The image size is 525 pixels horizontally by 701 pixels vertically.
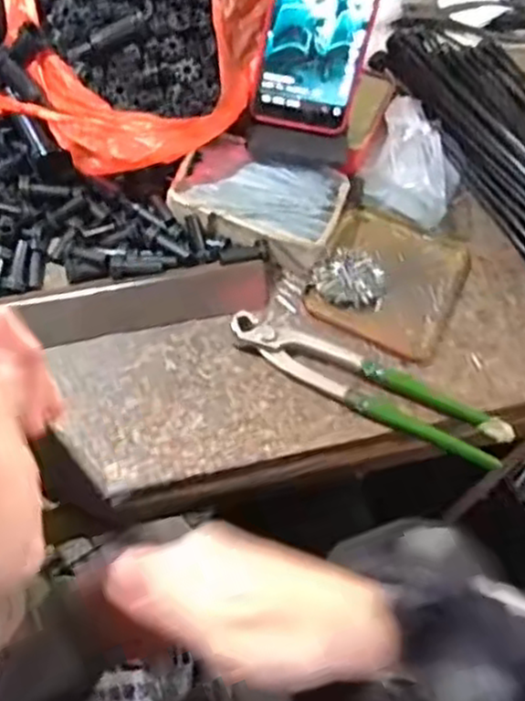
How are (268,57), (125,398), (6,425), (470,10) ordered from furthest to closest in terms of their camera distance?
(470,10)
(268,57)
(125,398)
(6,425)

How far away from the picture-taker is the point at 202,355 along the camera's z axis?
53.1 centimetres

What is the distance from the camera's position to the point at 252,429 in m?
0.512

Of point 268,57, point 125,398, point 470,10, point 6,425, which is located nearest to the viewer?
point 6,425

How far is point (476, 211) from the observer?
648 millimetres

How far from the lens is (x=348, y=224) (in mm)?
623

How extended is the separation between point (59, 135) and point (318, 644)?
0.397 m

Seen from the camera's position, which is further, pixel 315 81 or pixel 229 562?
pixel 315 81

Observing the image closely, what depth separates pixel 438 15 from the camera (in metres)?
0.763

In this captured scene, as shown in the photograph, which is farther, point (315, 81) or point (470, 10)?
point (470, 10)

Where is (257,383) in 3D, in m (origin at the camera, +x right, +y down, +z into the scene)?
(-0.005, 0.023, 0.528)

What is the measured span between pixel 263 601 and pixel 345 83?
1.365ft

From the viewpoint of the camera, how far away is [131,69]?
56.2 cm

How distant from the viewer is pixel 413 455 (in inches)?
20.42

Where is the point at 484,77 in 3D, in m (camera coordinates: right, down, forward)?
(0.196, -0.248, 0.677)

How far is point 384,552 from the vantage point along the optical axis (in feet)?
1.151

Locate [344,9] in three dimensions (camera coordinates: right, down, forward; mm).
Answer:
(59, -252, 536)

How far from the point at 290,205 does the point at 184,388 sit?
172mm

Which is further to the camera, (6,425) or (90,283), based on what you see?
(90,283)

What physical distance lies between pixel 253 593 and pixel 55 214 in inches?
14.40

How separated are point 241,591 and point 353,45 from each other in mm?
422

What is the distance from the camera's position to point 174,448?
0.492m

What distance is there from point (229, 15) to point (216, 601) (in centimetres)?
44.6
